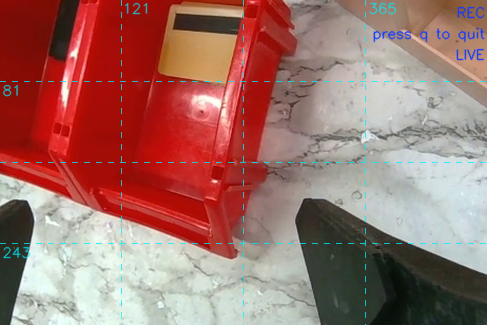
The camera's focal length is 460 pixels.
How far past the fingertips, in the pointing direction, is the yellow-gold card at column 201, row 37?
Roughly 20.0 centimetres ahead of the tips.
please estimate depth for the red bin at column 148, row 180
Roughly 36.0 centimetres from the viewpoint.
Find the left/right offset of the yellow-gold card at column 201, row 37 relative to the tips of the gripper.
2.0 centimetres to the right, more or less.
